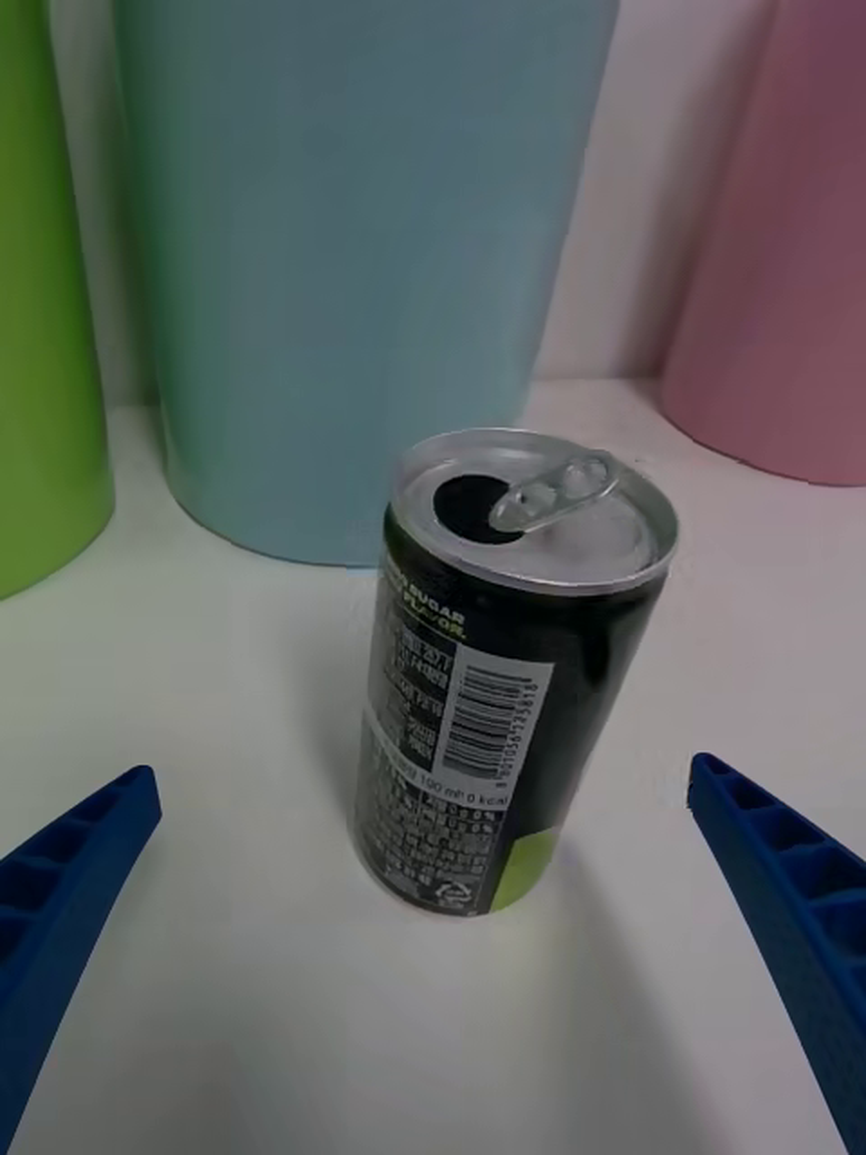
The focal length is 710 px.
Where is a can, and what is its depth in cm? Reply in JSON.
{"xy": [504, 679], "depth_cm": 12.0}
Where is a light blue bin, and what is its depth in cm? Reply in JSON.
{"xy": [341, 253], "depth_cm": 20.2}
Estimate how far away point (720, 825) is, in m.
0.13
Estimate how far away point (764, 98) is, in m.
0.34
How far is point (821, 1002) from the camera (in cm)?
9.4
